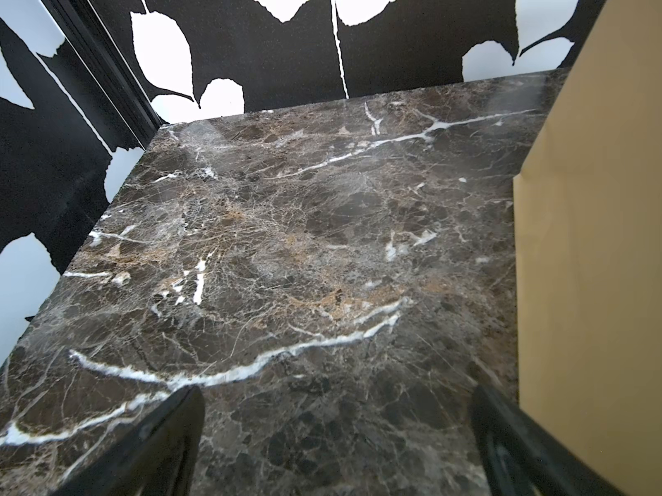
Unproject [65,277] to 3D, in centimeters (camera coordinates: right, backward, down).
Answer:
(-23.0, -24.6, 2.3)

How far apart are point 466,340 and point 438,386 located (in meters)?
0.03

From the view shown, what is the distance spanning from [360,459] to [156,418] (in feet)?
0.34

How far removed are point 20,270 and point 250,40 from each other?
0.34 metres

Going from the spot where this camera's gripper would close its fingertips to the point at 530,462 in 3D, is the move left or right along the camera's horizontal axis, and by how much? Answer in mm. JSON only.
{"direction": "right", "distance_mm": 47}

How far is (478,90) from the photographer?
325 millimetres

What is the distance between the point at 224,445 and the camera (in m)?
0.15

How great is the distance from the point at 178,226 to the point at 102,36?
286mm

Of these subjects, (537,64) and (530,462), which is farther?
(537,64)

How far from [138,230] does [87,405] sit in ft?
0.47

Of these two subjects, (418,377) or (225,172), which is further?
(225,172)

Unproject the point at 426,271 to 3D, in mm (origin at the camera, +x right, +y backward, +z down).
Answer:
(67, -194, 15)

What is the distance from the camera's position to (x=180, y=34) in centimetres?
34.8

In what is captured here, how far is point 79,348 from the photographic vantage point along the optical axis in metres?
0.20

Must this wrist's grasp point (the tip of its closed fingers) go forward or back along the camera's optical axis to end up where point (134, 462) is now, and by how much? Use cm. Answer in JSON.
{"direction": "back", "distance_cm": 3.1}

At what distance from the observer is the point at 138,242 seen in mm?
258

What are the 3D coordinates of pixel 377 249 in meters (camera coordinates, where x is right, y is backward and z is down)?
(0.036, -0.211, 0.001)

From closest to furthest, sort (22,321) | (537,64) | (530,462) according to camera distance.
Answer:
(530,462)
(22,321)
(537,64)

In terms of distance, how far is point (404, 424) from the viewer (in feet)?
0.47

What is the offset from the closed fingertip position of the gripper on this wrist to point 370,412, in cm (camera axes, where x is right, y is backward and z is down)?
(1.9, -5.3, 3.4)

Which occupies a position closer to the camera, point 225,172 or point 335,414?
point 335,414

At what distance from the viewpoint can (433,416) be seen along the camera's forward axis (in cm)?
14.4

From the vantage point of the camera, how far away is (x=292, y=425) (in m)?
0.15

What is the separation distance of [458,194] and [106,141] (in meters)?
0.43

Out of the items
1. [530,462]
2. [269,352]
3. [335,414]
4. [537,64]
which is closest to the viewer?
[530,462]

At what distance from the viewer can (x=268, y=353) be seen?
0.18 meters

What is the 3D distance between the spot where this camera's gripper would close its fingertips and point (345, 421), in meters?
0.07
